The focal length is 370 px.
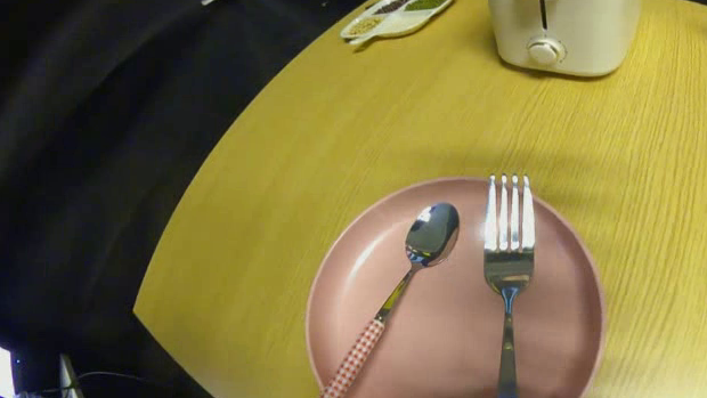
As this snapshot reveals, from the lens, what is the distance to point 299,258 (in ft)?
1.110

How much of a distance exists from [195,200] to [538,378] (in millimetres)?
499

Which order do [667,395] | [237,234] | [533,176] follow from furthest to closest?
[237,234]
[533,176]
[667,395]

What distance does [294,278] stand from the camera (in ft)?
1.077

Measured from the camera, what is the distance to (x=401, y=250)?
0.276 metres

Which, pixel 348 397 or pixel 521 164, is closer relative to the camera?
pixel 348 397

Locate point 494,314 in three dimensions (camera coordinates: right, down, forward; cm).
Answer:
(8.8, 8.4, 21.5)

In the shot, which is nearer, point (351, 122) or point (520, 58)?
point (520, 58)

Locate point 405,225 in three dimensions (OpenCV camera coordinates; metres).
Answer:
(0.040, 0.023, 0.285)

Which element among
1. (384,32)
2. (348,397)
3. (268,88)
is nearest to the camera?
(348,397)

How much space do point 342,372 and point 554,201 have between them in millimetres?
203

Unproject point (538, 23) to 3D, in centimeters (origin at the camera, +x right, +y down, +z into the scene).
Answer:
(13.9, -19.4, 27.9)

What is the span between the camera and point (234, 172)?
19.32 inches

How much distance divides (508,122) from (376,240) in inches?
6.49

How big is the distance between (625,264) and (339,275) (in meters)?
0.207

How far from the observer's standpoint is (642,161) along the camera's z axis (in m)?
0.224

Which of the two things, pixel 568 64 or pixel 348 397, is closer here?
pixel 348 397

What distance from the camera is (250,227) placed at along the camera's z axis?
0.404 m

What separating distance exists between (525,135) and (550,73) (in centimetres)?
10.7

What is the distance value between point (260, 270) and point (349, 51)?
38.4 cm

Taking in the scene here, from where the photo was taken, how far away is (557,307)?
194mm

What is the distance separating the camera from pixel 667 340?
0.147m

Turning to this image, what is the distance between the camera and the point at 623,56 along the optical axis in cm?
27.8
